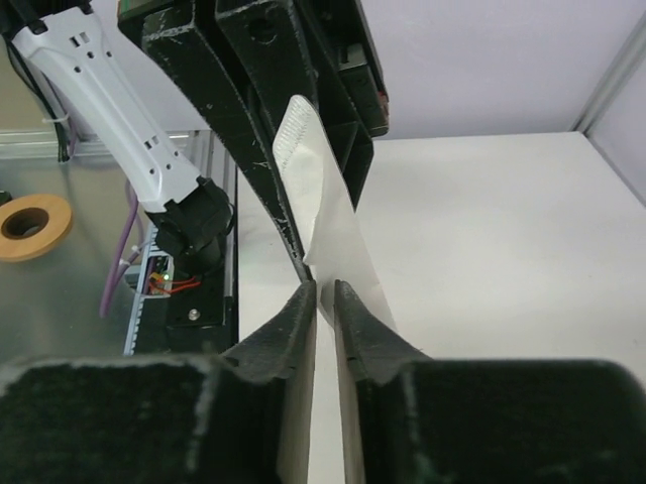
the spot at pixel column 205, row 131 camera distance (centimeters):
74.8
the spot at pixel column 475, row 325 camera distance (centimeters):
52.4
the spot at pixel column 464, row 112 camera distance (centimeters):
78.3
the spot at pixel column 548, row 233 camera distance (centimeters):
63.0
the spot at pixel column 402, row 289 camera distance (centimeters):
55.3
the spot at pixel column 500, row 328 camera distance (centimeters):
52.2
